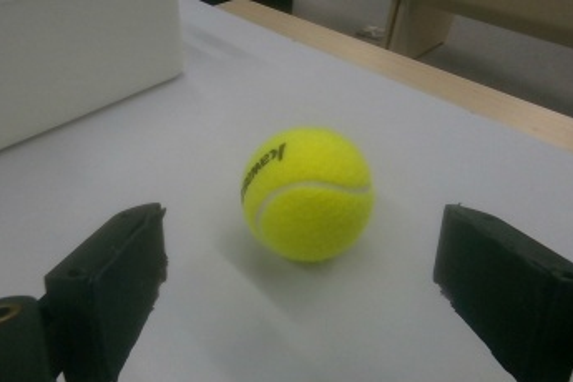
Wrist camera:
Can you estimate how wide the tennis ball actually is? Answer in centimeters.
Answer: 6.1
